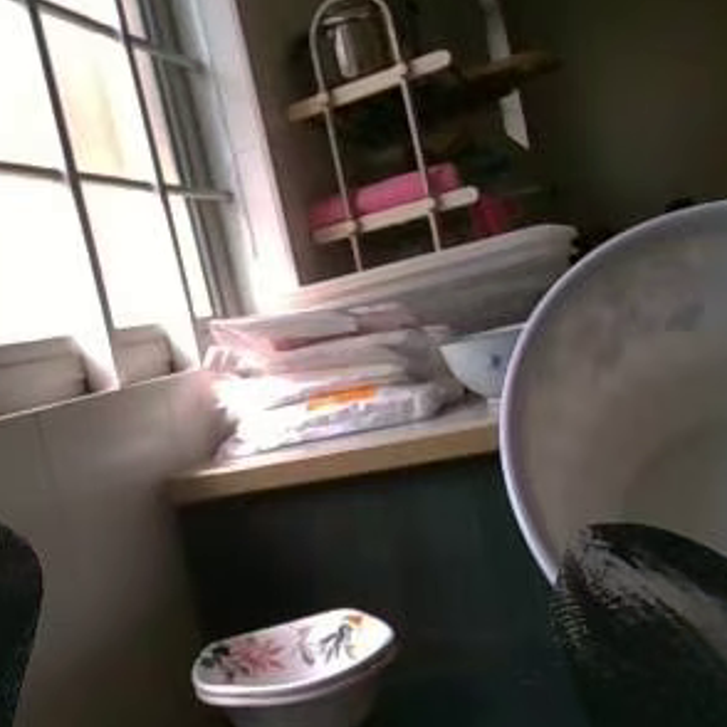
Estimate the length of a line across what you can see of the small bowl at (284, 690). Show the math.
Actual size ~ 10.8 cm
Opposite edges: (222, 707), (389, 662)
Size in pixels = sqrt((389 - 222)**2 + (707 - 662)**2) = 173 px
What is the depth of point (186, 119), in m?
1.180
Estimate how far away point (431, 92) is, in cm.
126.0
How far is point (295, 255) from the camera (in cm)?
121.7
